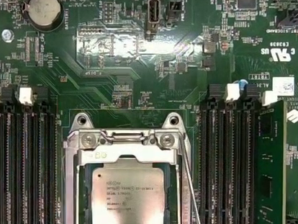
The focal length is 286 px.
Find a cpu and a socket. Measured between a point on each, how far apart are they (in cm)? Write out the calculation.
Cpu: pixel (127, 199), depth ≈ 16.8 cm
Socket: pixel (73, 190), depth ≈ 17.6 cm
Offset in the image plane ≈ 3.4 cm
Depth offset = 17.6 - 16.8 = 0.8 cm
Straight-line distance = √(offset in the image plane² + depth offset²) = √(3.4² + 0.8²) = 3.5 cm
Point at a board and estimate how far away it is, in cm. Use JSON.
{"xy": [104, 83], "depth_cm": 17.7}
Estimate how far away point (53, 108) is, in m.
0.173
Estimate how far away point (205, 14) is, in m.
0.175
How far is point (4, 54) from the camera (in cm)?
17.8
